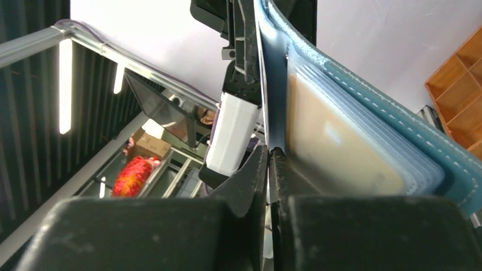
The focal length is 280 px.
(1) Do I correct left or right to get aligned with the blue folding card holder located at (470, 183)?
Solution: It's right for the blue folding card holder located at (470, 183).
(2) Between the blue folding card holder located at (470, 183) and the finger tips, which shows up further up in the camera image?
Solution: The finger tips are further up in the camera image.
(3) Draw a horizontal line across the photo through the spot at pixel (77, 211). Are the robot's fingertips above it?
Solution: Yes.
